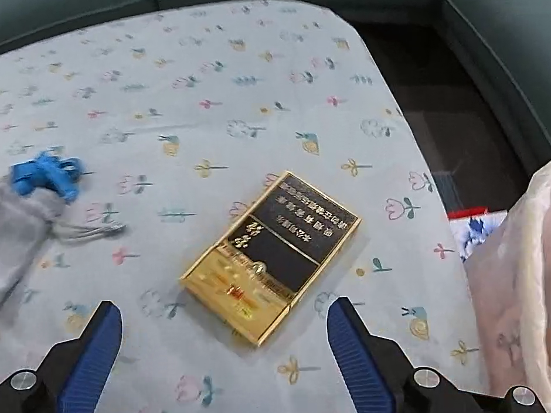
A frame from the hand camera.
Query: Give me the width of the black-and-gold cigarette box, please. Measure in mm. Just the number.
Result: 53
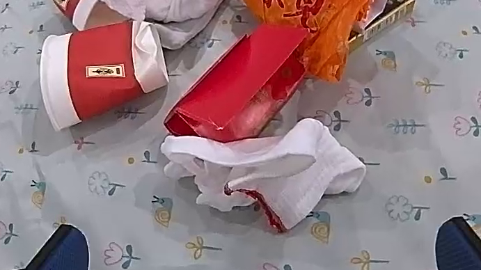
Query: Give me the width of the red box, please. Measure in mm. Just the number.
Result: 51
